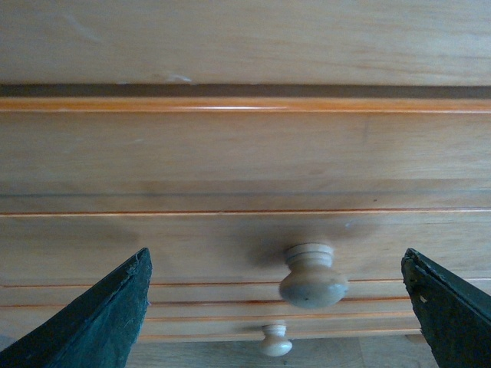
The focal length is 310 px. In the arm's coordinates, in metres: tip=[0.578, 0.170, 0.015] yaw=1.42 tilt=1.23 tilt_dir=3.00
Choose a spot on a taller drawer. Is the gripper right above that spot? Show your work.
Taller drawer: pixel (230, 229)
Where the gripper would land: (270, 256)
Error right in the picture ≈ -0.013 m
Error up in the picture ≈ 0.006 m
Picture right, in the arm's axes = (cos(yaw), sin(yaw)) = (cos(1.42), sin(1.42)) = (0.150, 0.989)
Picture up, in the arm's axes = (-sin(yaw), cos(yaw)) = (-0.989, 0.150)
Move = error right * picture right + error up * picture up = -0.013 * (0.150, 0.989) + 0.006 * (-0.989, 0.150) = (-0.008, -0.012) m
Goal = tip + move = (0.578, 0.170) + (-0.008, -0.012) = (0.570, 0.158) m
Distance to move = sqrt((-0.008)^2 + (-0.012)^2) = 0.014 m
Lined up (within 0.02 m)? 0.014 < 0.02, so yes
